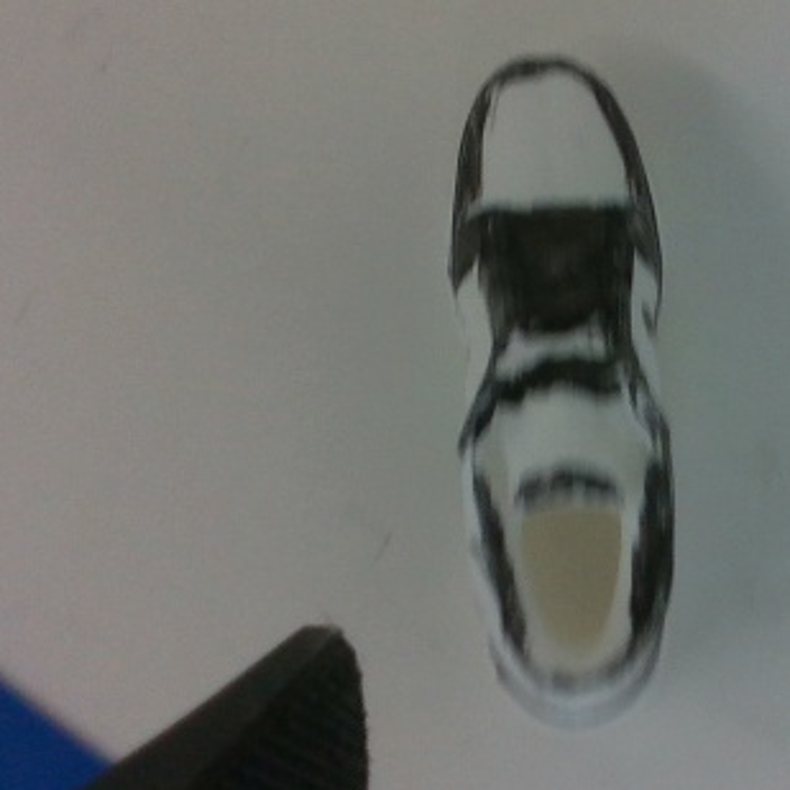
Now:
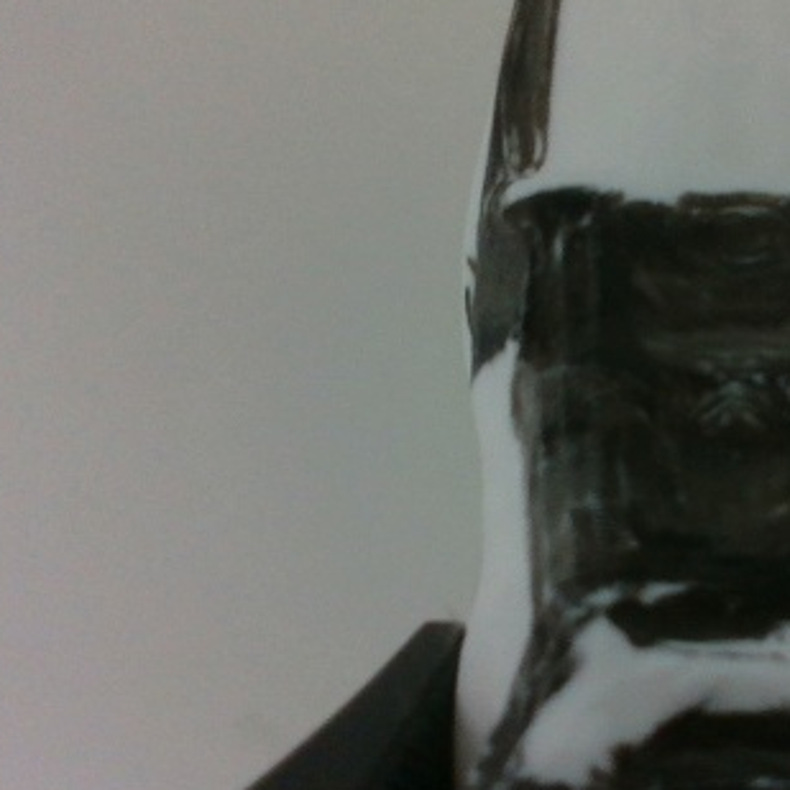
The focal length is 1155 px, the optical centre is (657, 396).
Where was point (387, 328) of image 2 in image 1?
[401, 328]
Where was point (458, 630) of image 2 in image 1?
on the gripper
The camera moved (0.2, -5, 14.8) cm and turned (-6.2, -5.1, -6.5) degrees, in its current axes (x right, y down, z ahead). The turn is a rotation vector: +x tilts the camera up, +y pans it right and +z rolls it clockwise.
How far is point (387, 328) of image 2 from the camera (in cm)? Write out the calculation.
Same point in image 1: (401, 328)
Lens distortion: small
Corrected for the turn = (401, 328) rotated by (6.2, 5.1, 6.5) degrees = (521, 181)
Shift in y = 181 - 328 = -147 px
Pixels from centre = 181 - 396 = -215 px
Depth = (focal length * move down - pixels from centre * move ahead) / shift = (1155 * (-5) - (-215) * 14.8) / (-147) = (-5775 - (-3182)) / (-147) = -2593 / (-147) = 17.6 cm
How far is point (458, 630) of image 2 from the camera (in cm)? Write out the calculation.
Same point in image 1: it moves with the camera, so can't triangulate
Depth by eye ≈ 11.5 cm
